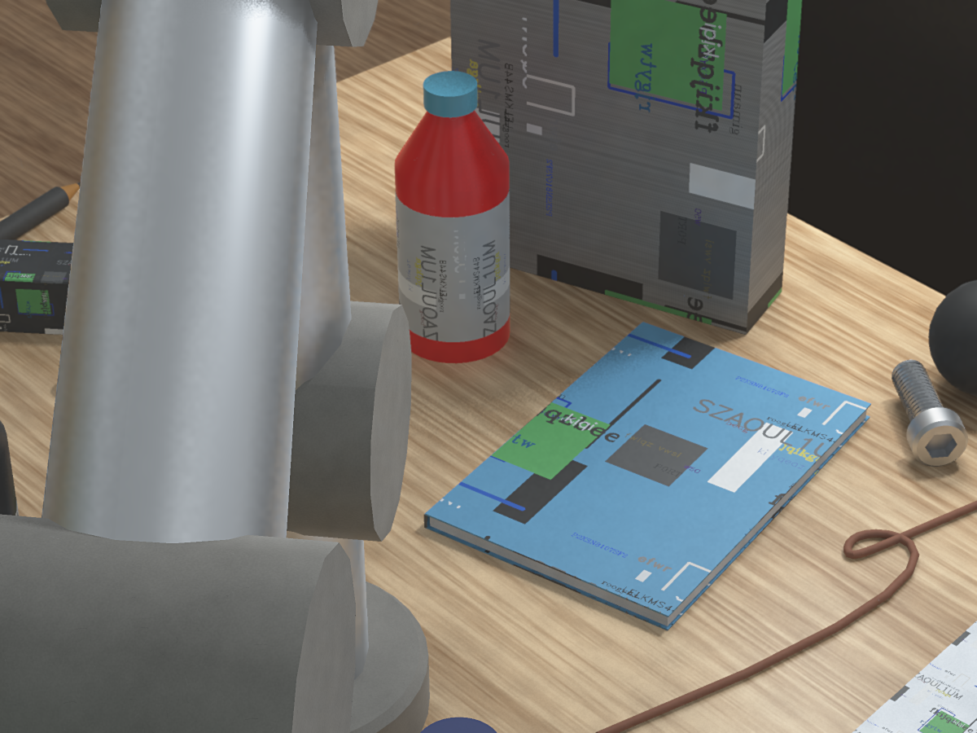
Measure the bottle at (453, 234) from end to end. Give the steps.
Real span ≈ 17.2 cm
Opposite edges: (448, 71), (457, 362)
Span in the image = √((457 − 448)² + (362 − 71)²) = 291 px
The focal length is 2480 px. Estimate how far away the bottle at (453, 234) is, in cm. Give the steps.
Depth = focal length × real span ÷ span in the image = 2480 × 17.2 ÷ 291 = 146.6 cm
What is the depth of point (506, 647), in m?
1.235
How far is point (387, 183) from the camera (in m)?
1.611
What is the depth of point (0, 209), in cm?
312.0
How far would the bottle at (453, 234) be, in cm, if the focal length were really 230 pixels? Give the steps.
Depth = focal length × real span ÷ span in the image = 230 × 17.2 ÷ 291 = 13.6 cm
